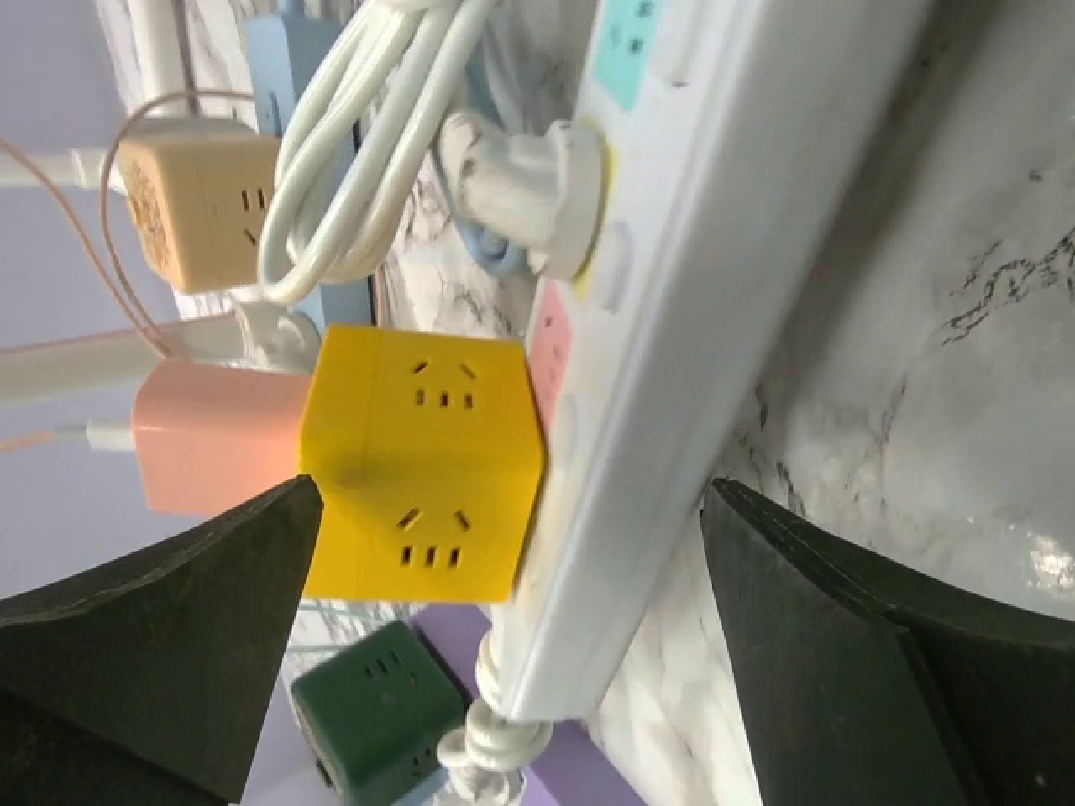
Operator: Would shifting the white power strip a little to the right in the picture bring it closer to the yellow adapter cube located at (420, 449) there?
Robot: no
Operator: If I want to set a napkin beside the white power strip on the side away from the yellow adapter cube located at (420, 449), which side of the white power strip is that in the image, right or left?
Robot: right
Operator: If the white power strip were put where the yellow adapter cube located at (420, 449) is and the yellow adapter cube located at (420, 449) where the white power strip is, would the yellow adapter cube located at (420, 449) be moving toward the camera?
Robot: yes
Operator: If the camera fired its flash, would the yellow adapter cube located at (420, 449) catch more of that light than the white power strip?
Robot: no
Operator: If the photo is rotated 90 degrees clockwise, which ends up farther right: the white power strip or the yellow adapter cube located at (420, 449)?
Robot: the white power strip
